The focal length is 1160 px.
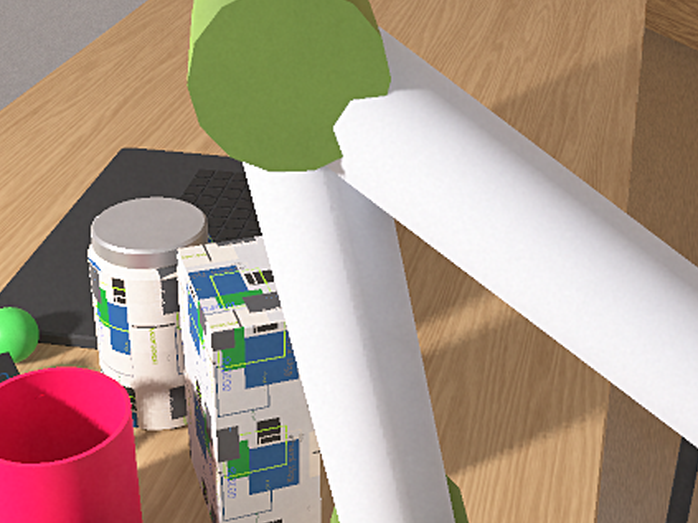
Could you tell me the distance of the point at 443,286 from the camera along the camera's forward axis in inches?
39.54

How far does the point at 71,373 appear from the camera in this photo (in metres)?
0.713

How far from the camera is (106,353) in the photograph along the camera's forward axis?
80.9 cm

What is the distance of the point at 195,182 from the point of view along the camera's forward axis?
3.744 feet

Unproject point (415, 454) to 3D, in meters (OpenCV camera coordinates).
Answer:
(0.029, 0.084, 0.511)

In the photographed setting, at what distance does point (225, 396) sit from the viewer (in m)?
0.671

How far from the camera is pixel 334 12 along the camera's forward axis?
0.389 metres

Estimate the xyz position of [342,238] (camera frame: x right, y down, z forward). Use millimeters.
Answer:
(-2, -9, 447)

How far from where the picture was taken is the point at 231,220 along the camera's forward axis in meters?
1.075

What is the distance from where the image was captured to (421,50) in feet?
4.938

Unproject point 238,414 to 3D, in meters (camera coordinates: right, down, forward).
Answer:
(-0.064, 0.089, 0.680)

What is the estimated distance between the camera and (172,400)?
815mm
